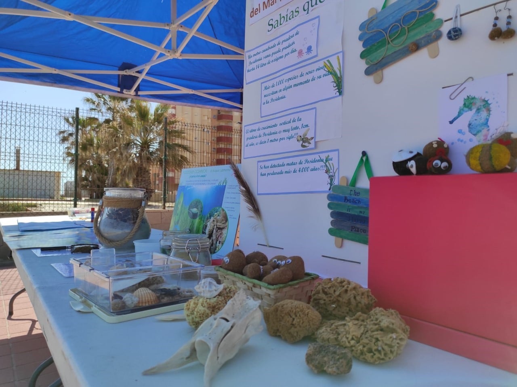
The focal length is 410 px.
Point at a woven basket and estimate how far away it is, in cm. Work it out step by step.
Location: (268, 290)
Edge pixels: (221, 280), (312, 292)
Apparent size = √((312 - 221)² + (292 - 280)²) = 92 px
True size ≈ 15.6 cm
Depth = focal length · true size / apparent size = 410 · 15.6 / 92 = 69.5 cm
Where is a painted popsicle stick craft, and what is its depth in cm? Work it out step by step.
Location: (350, 208)
Edge pixels: (340, 246), (363, 152)
Apparent size = √((363 - 340)² + (246 - 152)²) = 97 px
True size ≈ 19.7 cm
Depth = focal length · true size / apparent size = 410 · 19.7 / 97 = 83.3 cm
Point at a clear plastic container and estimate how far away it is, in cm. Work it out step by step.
Location: (135, 281)
Edge pixels: (75, 281), (198, 281)
Apparent size = 198 - 75 = 123 px
True size ≈ 23.3 cm
Depth = focal length · true size / apparent size = 410 · 23.3 / 123 = 77.7 cm
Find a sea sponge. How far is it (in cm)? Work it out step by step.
Location: (368, 335)
Edge pixels: (314, 333), (408, 335)
Apparent size = √((408 - 314)² + (335 - 333)²) = 94 px
True size ≈ 12.6 cm
Depth = focal length · true size / apparent size = 410 · 12.6 / 94 = 55.0 cm
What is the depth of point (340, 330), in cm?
56.3
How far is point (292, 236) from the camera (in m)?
0.976
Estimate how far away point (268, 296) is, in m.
0.670
